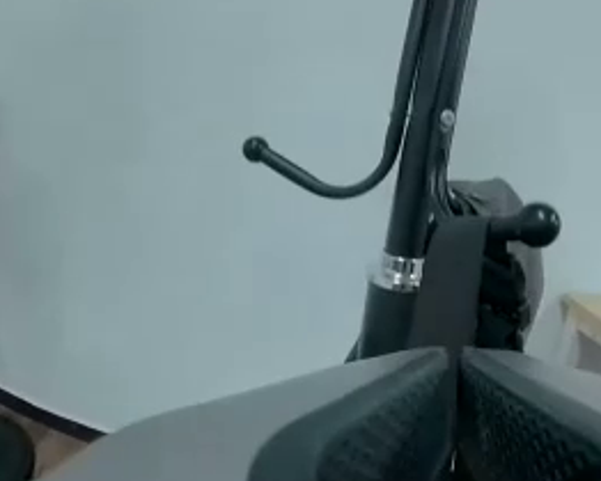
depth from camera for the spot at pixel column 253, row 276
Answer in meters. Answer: It's about 0.866 meters away.
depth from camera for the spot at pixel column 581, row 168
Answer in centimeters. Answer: Roughly 70.4 centimeters from the viewpoint.
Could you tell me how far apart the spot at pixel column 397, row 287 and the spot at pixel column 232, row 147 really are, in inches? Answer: About 25.2 inches apart.
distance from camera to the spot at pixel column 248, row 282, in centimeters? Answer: Roughly 87.3 centimeters from the viewpoint.
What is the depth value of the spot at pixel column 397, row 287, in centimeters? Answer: Approximately 23.6 centimeters.
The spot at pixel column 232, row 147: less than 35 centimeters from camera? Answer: No
